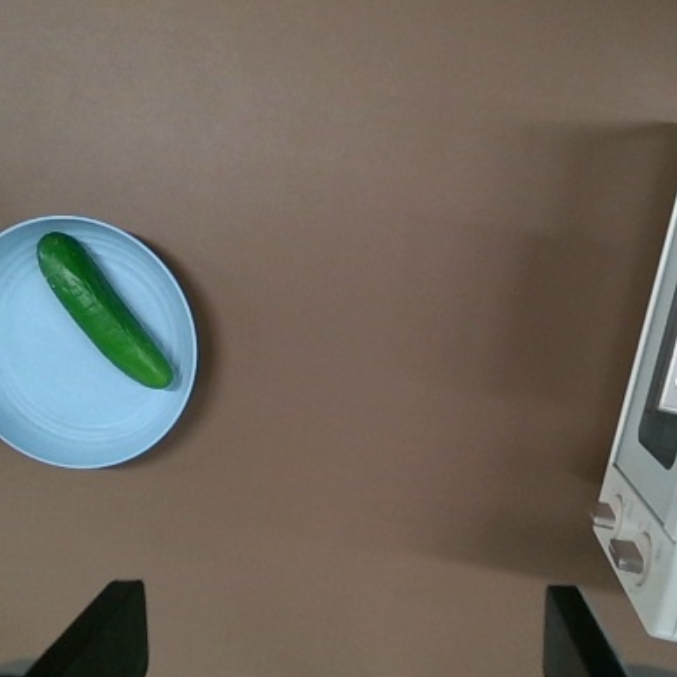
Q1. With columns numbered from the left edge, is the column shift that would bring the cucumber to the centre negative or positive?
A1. Positive

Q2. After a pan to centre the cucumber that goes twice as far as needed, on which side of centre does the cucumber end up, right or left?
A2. Right

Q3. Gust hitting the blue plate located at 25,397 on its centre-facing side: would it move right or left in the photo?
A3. Left

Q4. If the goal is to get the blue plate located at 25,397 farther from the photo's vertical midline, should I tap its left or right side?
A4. Right

